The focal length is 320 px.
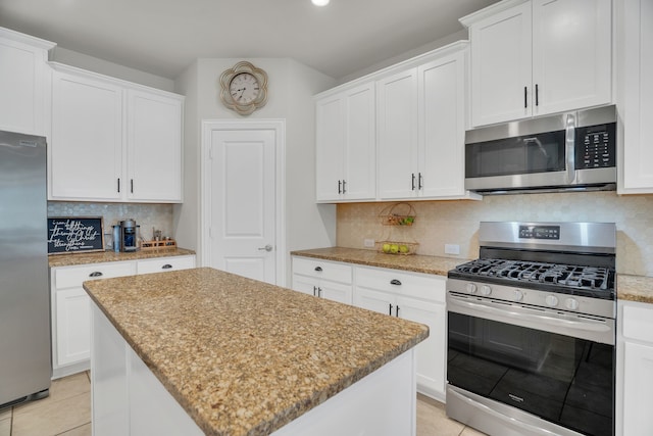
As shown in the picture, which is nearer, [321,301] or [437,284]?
[321,301]

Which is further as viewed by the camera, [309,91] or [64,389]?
[309,91]

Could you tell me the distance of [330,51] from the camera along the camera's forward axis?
2998 mm

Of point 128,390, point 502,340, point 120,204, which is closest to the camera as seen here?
point 128,390

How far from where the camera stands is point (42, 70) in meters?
2.52

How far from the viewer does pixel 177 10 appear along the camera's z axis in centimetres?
236

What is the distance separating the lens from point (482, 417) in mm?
1893

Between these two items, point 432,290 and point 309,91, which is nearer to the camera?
point 432,290

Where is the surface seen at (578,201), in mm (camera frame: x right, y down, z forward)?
(1621, -105, 2068)

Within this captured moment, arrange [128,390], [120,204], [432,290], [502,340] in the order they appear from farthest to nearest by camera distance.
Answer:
[120,204]
[432,290]
[502,340]
[128,390]

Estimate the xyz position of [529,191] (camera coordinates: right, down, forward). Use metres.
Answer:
(1.36, -0.18, 2.15)

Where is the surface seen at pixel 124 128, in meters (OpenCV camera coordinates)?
(-1.87, -0.84, 2.99)

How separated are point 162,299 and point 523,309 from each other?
178 cm

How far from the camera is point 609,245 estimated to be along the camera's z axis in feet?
6.28

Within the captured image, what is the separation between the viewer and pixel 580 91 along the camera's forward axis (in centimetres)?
180

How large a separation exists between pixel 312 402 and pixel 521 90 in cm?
219

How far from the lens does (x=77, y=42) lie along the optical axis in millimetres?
2797

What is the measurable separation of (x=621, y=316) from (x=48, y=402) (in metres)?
3.52

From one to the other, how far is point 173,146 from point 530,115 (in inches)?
123

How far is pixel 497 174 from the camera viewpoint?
2.11 meters

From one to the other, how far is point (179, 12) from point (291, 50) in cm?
97

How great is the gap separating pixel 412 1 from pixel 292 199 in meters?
1.86

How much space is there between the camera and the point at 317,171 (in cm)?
329
